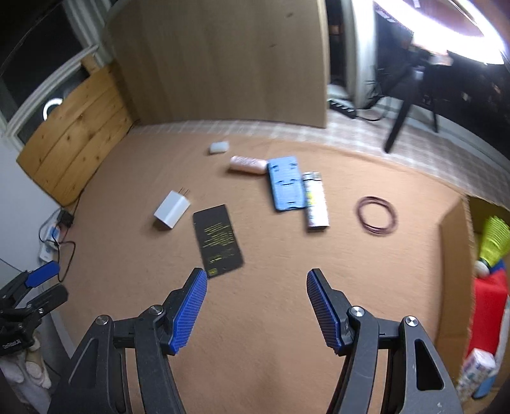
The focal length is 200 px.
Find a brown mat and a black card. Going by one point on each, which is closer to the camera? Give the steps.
Brown mat: pixel (271, 318), depth ≈ 18.5 cm
Black card: pixel (220, 239), depth ≈ 24.2 cm
Comparison: 18.5 < 24.2
Closer to the camera: brown mat
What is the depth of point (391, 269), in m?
0.175
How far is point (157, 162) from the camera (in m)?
0.365
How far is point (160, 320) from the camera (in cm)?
6.7
